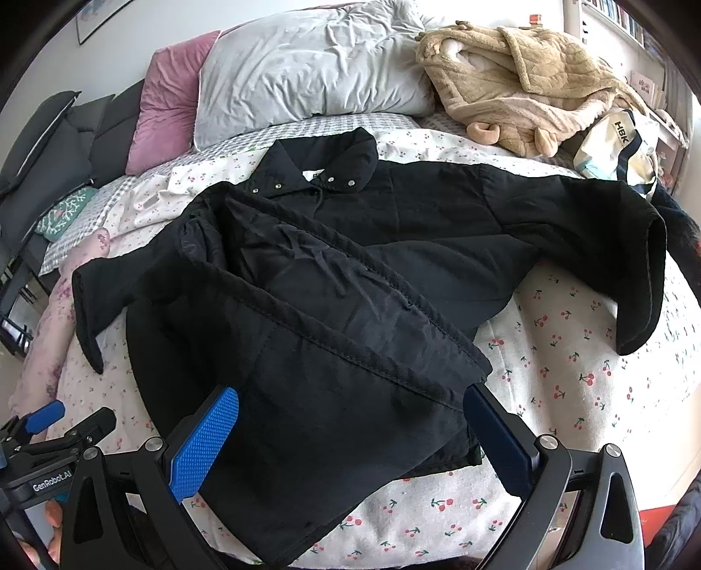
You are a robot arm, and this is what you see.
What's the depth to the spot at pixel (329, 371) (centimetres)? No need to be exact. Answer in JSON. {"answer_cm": 11}
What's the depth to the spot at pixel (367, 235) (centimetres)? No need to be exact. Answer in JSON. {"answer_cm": 33}
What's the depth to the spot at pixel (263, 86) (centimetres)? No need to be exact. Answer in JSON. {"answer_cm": 60}
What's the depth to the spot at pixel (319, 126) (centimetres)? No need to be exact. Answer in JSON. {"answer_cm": 68}
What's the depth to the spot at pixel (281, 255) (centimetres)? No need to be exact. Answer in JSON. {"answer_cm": 13}
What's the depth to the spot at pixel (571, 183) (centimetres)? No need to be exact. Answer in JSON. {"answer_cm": 28}
